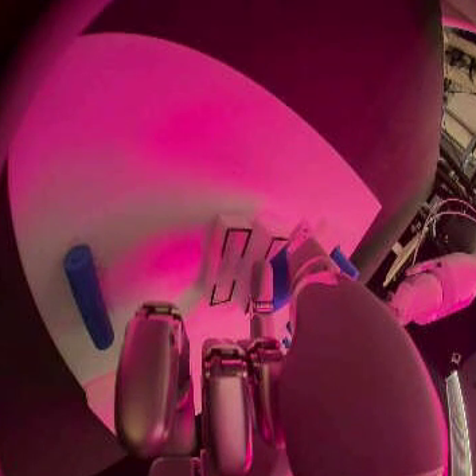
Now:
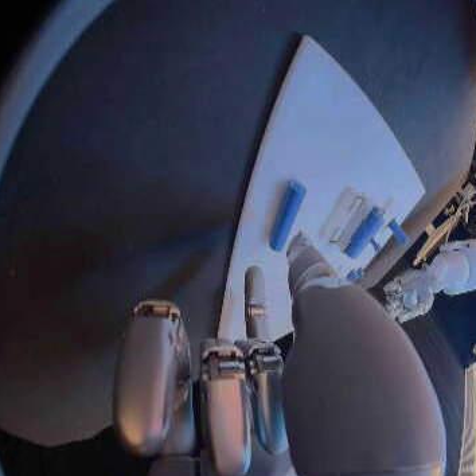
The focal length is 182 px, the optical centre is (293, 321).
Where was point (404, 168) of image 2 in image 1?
[336, 171]
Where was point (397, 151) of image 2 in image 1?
[311, 140]
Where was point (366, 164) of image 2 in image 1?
[242, 170]
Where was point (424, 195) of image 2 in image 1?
[381, 211]
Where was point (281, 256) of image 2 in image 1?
hidden
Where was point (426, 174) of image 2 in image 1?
[380, 181]
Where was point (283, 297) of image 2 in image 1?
hidden
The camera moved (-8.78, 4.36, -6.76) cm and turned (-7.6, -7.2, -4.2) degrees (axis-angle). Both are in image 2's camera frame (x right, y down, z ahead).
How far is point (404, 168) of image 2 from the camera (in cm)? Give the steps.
Match in image 1: (336, 171)
Lens distortion: too large to triangulate
Estimated depth ≈ 19.0 cm
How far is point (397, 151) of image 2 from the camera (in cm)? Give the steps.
Match in image 1: (311, 140)
Lens distortion: too large to triangulate
Estimated depth ≈ 15.6 cm
